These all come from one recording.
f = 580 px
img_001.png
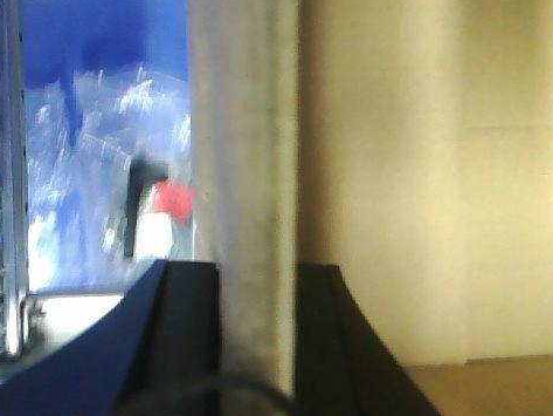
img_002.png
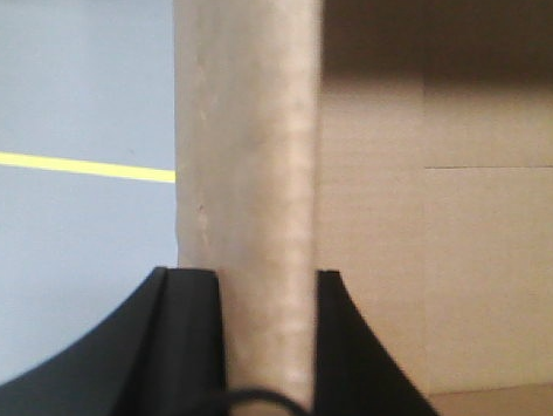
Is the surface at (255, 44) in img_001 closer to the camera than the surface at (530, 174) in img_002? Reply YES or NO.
YES

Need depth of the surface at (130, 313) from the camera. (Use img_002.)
95 mm

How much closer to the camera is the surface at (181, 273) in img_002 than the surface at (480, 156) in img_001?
211 mm

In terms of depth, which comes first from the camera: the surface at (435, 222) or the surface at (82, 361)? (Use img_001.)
the surface at (82, 361)

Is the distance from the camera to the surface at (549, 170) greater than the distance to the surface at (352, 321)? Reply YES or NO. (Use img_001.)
YES

